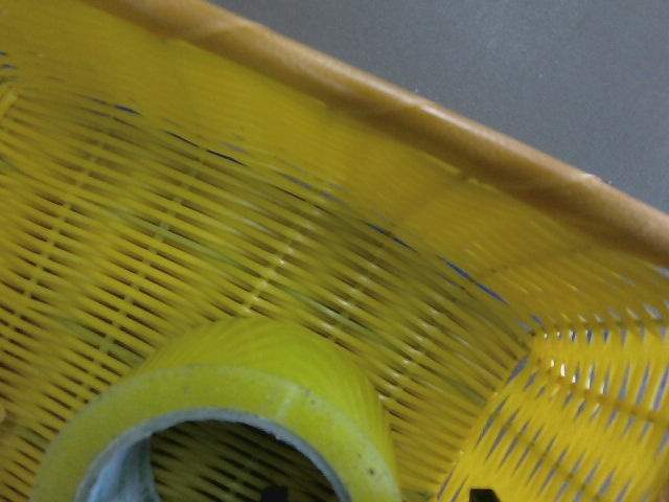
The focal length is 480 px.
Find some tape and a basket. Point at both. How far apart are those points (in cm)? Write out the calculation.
Tape: at (273, 377), depth ≈ 12.7 cm
Basket: at (203, 172), depth ≈ 17.5 cm
Gap in the image plane ≈ 6.9 cm
Depth gap = 17.5 - 12.7 = 4.8 cm
Distance = sqrt(gap in the image plane^2 + depth gap^2) = sqrt(6.9^2 + 4.8^2) = 8.4 cm
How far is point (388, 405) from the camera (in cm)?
17.7
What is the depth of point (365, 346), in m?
0.177
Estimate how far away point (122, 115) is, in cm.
17.3
